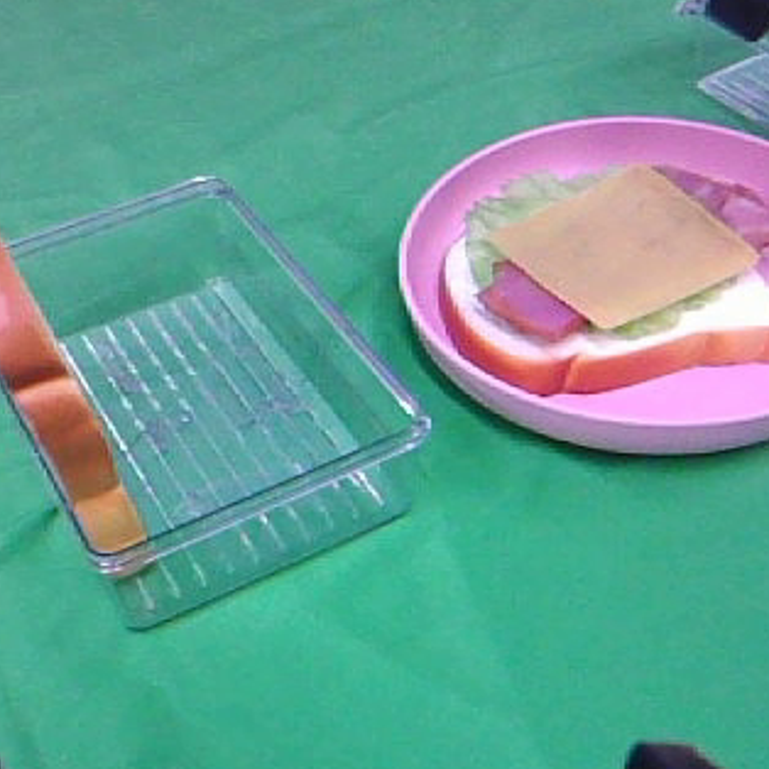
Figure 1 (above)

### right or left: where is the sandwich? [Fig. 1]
right

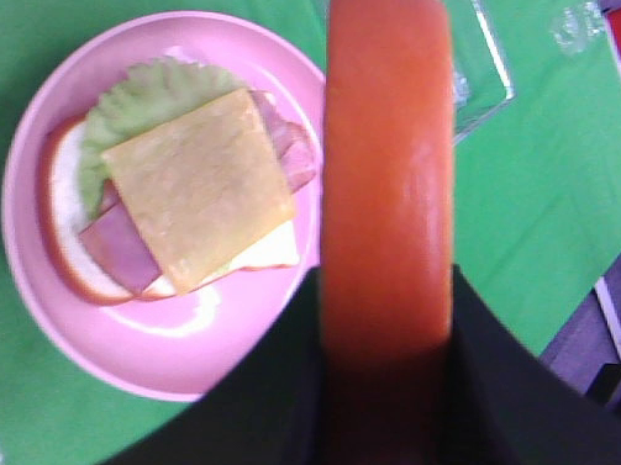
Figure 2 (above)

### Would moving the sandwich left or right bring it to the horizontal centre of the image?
right

